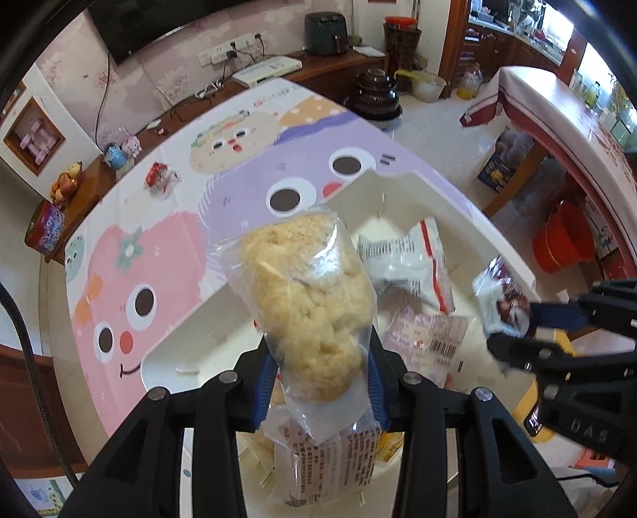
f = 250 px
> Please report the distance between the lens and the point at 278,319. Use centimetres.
8.7 centimetres.
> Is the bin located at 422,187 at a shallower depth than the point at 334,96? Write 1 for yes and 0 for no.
1
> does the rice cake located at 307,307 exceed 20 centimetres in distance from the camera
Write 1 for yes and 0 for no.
0
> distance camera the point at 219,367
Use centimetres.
24.3 centimetres.
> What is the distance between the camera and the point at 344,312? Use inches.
3.9 inches.
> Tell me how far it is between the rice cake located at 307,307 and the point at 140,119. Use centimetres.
158.2 centimetres.
